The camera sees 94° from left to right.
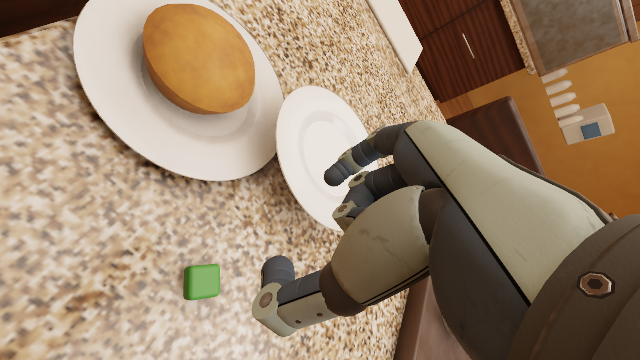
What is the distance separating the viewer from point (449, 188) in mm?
76

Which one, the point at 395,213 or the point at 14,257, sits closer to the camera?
the point at 395,213

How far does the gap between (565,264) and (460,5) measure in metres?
3.17

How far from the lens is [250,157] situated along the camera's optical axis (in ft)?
1.05

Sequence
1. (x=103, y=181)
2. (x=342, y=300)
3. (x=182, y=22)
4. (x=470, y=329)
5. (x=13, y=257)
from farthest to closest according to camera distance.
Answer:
(x=182, y=22)
(x=103, y=181)
(x=13, y=257)
(x=342, y=300)
(x=470, y=329)

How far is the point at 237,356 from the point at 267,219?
134 mm

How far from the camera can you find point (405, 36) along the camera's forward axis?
0.77 m

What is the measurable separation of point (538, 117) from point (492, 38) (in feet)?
7.20

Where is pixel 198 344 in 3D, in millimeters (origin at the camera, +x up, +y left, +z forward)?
(-140, 103, 252)

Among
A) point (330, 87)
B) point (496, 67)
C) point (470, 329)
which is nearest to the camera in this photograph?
point (470, 329)

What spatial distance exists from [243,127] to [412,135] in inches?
10.14

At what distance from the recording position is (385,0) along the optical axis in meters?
0.73

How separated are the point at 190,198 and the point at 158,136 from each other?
6.2 cm

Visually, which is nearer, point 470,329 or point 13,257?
point 470,329

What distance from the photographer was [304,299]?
0.10m

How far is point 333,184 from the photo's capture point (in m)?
0.17

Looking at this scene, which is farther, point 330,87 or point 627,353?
point 330,87

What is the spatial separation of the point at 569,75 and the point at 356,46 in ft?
14.69

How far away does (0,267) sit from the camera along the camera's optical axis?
18.3 centimetres

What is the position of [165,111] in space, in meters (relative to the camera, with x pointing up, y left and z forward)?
(0.064, 0.143, 0.276)

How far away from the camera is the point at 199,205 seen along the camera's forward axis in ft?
0.93

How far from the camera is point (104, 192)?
0.23 m

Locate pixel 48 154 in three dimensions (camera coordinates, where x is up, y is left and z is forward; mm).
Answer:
(18, 194, 213)
